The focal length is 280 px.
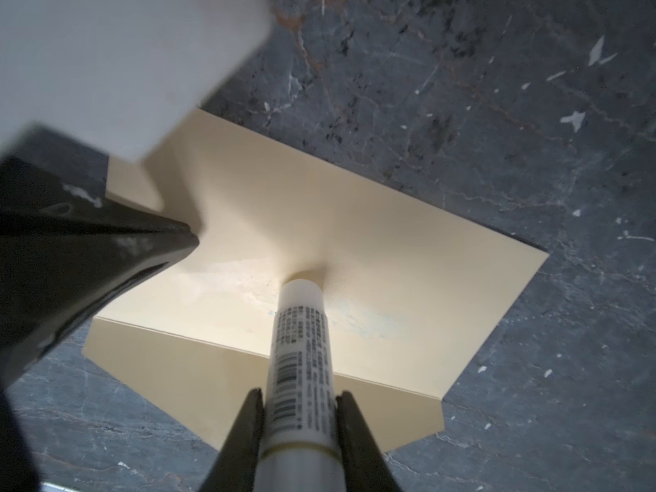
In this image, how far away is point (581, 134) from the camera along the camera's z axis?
0.462 ft

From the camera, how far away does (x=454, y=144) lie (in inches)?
5.20

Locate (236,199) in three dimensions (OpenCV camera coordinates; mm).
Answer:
(-43, -20, 124)

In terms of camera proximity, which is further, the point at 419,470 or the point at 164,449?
the point at 419,470

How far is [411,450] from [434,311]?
122mm

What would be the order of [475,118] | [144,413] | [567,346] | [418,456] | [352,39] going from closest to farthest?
[352,39]
[475,118]
[144,413]
[567,346]
[418,456]

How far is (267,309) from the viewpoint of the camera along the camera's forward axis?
149 mm

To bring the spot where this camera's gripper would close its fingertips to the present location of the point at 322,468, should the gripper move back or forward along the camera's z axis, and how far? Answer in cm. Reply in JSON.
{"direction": "back", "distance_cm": 3.2}

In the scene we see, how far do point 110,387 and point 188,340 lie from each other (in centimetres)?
6.0

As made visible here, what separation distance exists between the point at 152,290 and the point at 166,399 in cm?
7.3

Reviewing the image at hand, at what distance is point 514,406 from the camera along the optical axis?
0.706 ft

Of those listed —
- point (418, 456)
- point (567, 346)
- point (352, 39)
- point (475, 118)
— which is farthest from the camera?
point (418, 456)

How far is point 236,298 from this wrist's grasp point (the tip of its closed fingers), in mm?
68

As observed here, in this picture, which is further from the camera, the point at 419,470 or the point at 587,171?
the point at 419,470

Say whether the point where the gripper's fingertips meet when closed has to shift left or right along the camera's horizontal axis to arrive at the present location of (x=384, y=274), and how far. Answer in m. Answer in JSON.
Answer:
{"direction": "right", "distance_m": 0.039}

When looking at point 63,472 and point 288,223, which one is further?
point 63,472

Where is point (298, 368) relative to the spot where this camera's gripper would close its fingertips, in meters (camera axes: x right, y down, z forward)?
(0.000, -0.011, 0.000)

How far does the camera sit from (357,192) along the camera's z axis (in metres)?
0.133

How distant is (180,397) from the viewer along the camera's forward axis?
16.2 cm

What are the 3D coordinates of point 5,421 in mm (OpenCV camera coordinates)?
(-55, 28, 42)

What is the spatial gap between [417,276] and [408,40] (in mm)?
103

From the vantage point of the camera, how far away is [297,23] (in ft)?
0.340

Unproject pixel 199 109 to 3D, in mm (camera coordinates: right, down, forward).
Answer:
(-52, -52, 107)

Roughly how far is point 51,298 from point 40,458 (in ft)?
0.683

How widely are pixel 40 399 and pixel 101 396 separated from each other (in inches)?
1.34

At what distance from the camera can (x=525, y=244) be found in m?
0.160

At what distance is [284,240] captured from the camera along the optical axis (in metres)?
0.135
